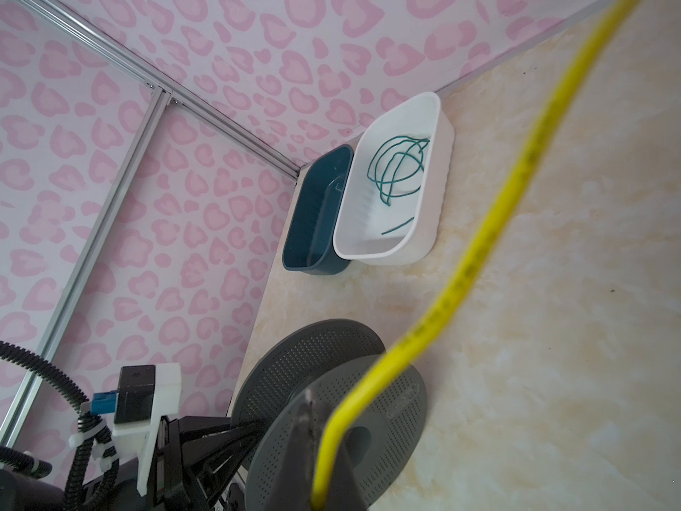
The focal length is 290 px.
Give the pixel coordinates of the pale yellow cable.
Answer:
[482, 248]

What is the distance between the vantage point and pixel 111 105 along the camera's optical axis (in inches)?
24.20

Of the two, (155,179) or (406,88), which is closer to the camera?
(406,88)

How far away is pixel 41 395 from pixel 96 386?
9.1 cm

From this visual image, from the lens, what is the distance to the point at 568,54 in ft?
1.212

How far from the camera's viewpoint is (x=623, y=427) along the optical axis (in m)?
0.235

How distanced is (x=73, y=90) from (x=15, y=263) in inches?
14.43

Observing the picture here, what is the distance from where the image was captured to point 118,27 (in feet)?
1.860

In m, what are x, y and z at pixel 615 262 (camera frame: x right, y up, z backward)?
(0.235, -0.006, -0.272)

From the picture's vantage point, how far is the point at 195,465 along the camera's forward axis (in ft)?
0.776

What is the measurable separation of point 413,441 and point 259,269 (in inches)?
24.94

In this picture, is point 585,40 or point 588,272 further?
point 585,40

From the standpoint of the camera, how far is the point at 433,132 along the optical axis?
392 mm

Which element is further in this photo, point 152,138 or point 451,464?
point 152,138

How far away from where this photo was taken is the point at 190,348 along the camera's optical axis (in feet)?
2.343

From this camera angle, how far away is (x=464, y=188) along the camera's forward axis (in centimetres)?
40.8

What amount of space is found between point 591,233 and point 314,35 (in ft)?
1.604

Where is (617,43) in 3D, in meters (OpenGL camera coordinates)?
(0.291, 0.211, -0.336)
